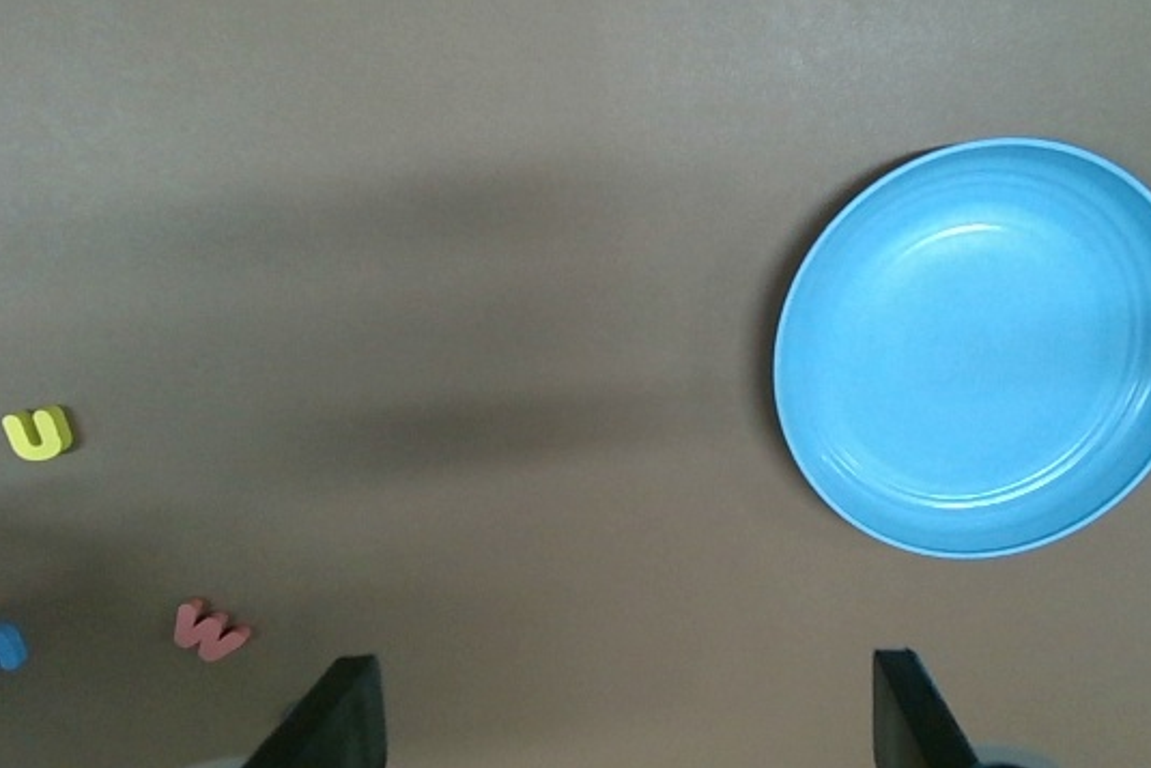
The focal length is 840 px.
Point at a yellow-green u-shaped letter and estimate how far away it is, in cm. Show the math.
Location: (41, 433)
Edge pixels: (9, 439), (69, 429)
Size in pixels = sqrt((69 - 9)^2 + (439 - 429)^2) = 61 px
Physical size ≈ 2.7 cm
Distance from the camera = focal length * physical size / size in pixels = 840 * 2.7 / 61 = 37.2 cm
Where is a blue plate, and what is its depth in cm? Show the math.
Location: (992, 330)
Edge pixels: (989, 140), (989, 556)
Size in pixels = 556 - 140 = 416 px
Physical size ≈ 19.7 cm
Distance from the camera = focal length * physical size / size in pixels = 840 * 19.7 / 416 = 39.8 cm
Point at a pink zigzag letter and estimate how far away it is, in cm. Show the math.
Location: (194, 631)
Edge pixels: (177, 614), (234, 648)
Size in pixels = sqrt((234 - 177)^2 + (648 - 614)^2) = 66 px
Physical size ≈ 3.3 cm
Distance from the camera = focal length * physical size / size in pixels = 840 * 3.3 / 66 = 42.0 cm
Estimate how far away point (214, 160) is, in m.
0.364
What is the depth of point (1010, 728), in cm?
46.1
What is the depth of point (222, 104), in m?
0.357
